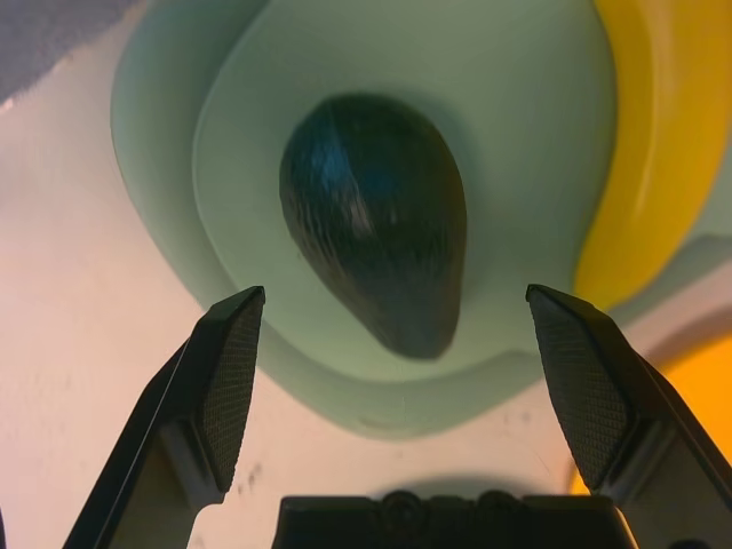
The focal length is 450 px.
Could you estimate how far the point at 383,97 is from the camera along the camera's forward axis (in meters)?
0.164

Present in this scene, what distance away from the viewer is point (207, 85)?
0.164m

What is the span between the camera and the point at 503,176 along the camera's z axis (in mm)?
176

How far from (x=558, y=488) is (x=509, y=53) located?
21.2 centimetres

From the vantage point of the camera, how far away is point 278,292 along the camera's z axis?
190 millimetres

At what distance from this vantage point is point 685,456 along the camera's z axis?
7.1 cm

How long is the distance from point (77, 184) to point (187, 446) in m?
0.135

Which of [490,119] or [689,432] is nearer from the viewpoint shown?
[689,432]

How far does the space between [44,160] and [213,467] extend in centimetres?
14.6

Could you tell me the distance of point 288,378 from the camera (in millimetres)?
201

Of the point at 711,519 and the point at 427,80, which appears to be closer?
the point at 711,519

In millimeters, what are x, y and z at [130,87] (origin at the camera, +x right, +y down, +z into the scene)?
(-84, -68, 163)

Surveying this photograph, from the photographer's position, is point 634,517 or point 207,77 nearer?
point 634,517

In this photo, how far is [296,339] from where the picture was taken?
0.195 m

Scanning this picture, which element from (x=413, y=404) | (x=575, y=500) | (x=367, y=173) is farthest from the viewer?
(x=413, y=404)

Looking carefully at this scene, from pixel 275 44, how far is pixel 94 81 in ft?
0.225

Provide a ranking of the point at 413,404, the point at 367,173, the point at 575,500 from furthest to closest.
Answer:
the point at 413,404 → the point at 367,173 → the point at 575,500

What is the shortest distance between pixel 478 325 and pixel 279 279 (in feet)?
0.288

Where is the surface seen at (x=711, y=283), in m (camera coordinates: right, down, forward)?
(0.156, 0.004, 0.198)

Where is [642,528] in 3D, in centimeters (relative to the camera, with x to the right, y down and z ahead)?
(5.1, 4.6, 8.1)

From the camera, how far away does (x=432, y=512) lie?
61 mm

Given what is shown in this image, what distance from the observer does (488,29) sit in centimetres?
15.8

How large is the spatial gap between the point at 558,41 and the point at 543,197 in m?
0.056
